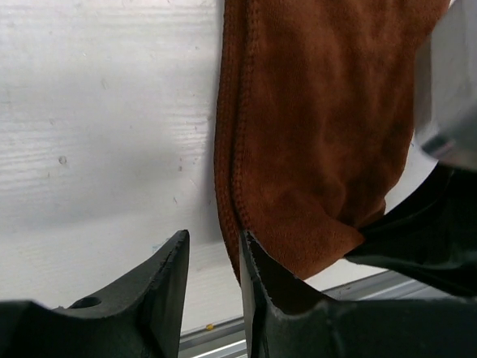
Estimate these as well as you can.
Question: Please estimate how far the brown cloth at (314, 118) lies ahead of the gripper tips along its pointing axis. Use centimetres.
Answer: 8.2

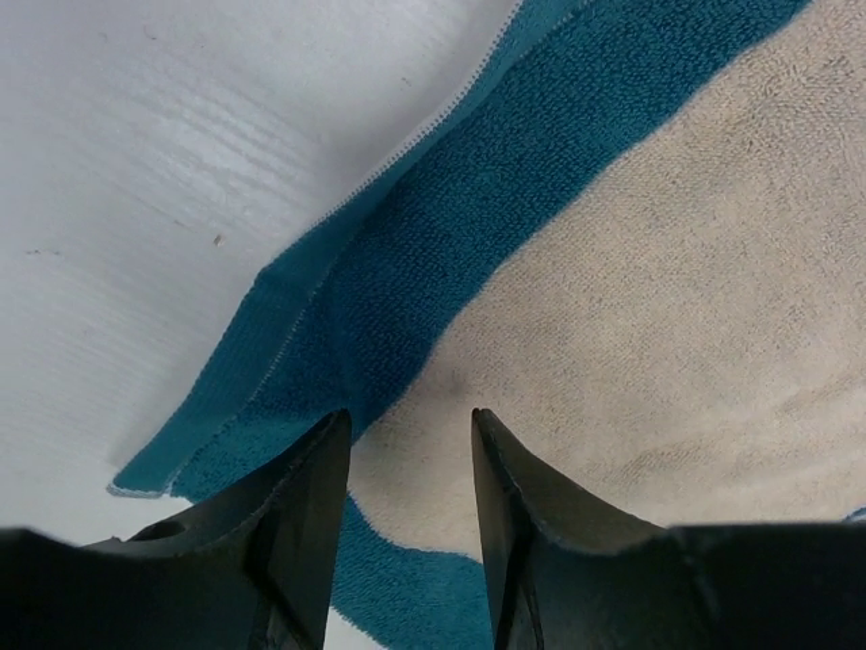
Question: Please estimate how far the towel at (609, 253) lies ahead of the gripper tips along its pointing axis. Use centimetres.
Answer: 3.5

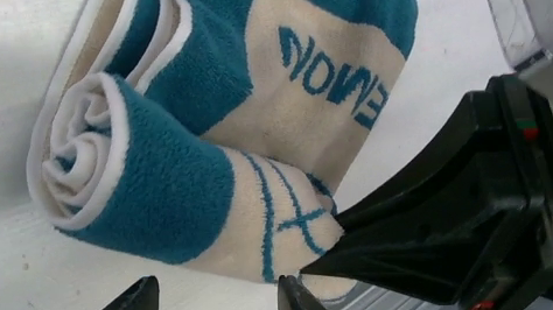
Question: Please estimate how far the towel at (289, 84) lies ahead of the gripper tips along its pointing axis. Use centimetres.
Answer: 13.5

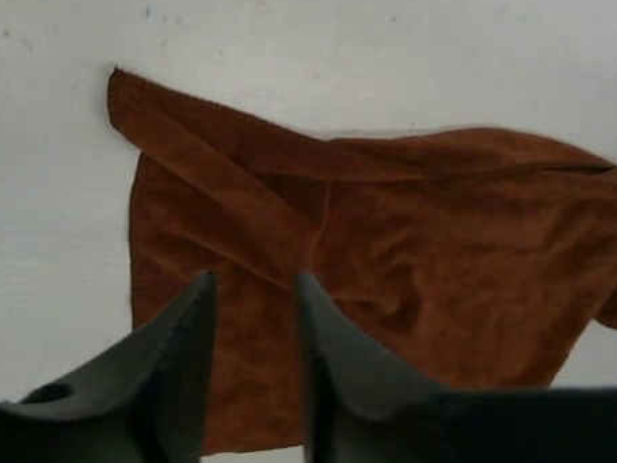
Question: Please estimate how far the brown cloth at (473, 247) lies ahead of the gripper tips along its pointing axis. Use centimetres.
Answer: 14.5

